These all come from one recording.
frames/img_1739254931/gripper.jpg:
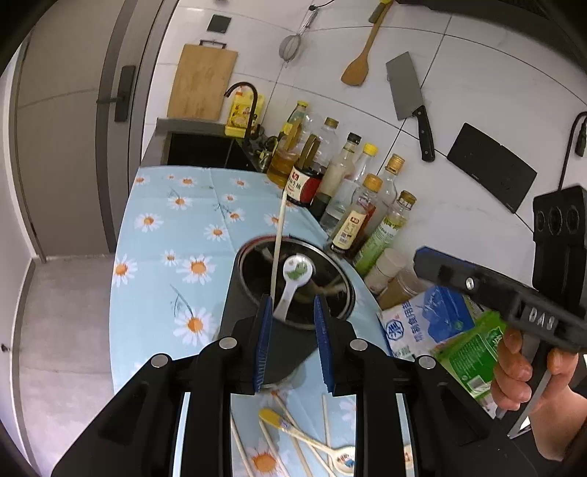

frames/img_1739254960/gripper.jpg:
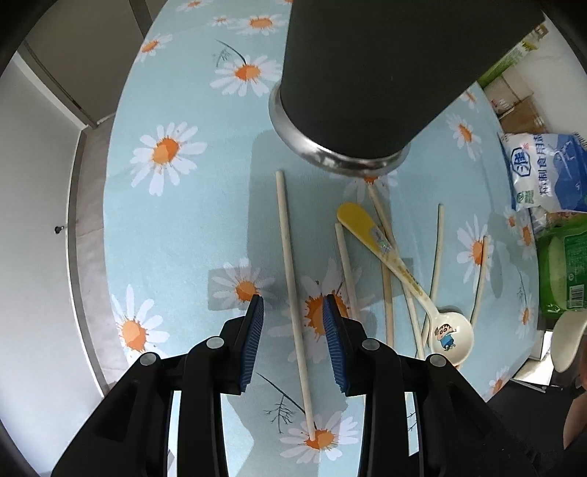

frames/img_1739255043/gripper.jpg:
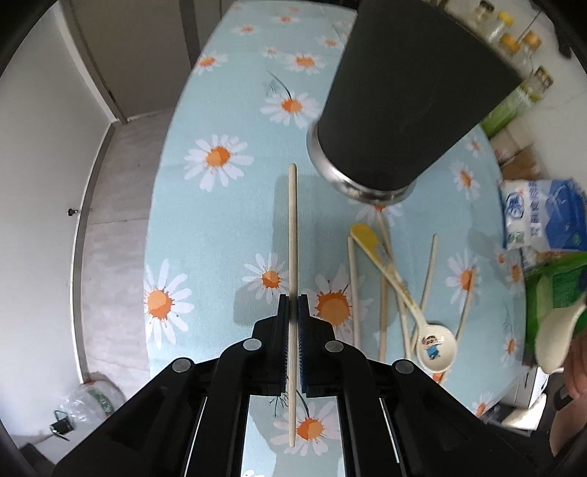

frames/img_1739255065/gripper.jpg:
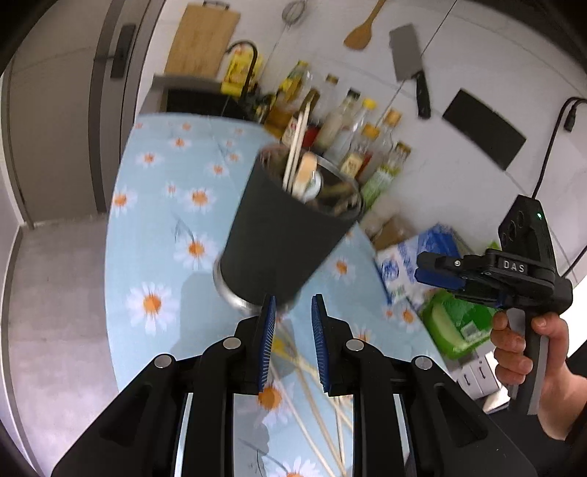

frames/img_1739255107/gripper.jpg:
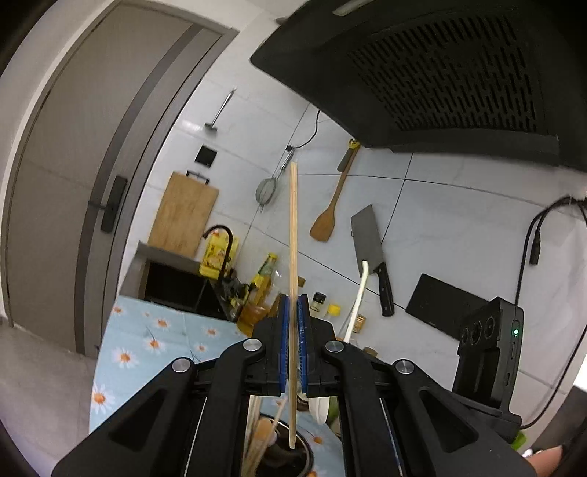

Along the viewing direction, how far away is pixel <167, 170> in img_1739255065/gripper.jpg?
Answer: About 0.355 m from the camera.
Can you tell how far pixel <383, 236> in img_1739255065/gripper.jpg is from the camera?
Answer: That's 0.438 m.
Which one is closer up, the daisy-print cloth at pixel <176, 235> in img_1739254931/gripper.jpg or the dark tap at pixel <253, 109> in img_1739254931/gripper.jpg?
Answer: It looks like the daisy-print cloth is nearer.
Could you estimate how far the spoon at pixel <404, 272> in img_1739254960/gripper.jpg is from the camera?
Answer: The camera is 0.136 m from the spoon at pixel <404, 272> in img_1739254960/gripper.jpg.
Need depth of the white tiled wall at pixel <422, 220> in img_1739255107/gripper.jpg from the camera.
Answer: Around 0.458 m.
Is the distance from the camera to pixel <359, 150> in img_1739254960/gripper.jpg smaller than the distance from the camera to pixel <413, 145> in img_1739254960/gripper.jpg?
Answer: yes
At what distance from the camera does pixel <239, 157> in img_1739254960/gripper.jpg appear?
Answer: The camera is 0.142 m from pixel <239, 157> in img_1739254960/gripper.jpg.
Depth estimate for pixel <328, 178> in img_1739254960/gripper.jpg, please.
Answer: About 0.148 m.
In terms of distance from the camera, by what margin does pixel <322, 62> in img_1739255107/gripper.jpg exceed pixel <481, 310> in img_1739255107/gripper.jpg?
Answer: Roughly 0.208 m.
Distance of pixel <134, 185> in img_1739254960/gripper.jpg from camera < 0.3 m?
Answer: yes
